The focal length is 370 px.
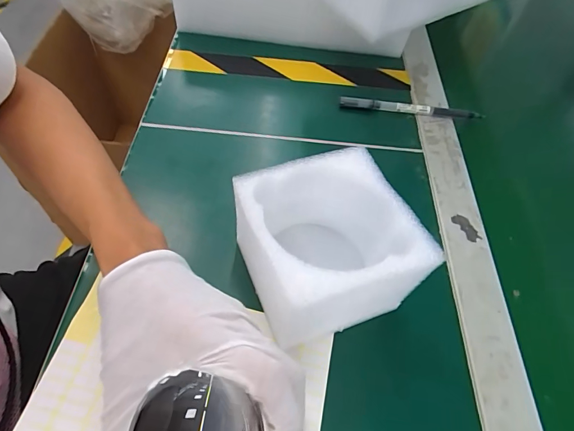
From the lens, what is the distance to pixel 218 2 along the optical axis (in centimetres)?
46.3

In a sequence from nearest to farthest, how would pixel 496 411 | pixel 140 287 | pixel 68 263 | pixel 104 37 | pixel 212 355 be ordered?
pixel 212 355 → pixel 140 287 → pixel 496 411 → pixel 68 263 → pixel 104 37

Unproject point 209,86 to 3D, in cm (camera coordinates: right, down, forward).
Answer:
(-10.1, -16.9, 47.2)

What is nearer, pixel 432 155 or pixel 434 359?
pixel 434 359

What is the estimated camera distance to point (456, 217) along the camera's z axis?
1.161ft

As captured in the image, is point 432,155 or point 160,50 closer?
point 432,155

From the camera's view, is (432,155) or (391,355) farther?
(432,155)

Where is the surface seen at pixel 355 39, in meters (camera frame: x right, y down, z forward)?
(0.081, -0.211, 0.448)

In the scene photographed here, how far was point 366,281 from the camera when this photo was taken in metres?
0.211

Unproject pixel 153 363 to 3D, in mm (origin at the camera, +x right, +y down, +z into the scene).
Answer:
(-73, 81, 195)

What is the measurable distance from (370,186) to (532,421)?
19.3 centimetres

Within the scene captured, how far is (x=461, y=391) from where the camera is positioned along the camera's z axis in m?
0.274

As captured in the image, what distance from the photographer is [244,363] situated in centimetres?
18.7

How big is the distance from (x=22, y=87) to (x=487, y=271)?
0.449m

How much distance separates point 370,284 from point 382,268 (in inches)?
0.47

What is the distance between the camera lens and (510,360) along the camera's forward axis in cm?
28.3

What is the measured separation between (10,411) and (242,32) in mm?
525

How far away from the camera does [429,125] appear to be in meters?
0.422

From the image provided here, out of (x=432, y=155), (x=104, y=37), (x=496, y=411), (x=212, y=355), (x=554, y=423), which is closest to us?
(x=212, y=355)

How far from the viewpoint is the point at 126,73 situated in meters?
1.186

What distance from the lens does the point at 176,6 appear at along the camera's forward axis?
48.2 centimetres

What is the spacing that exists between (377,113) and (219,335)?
0.331 meters

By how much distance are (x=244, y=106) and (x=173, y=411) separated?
0.391 metres
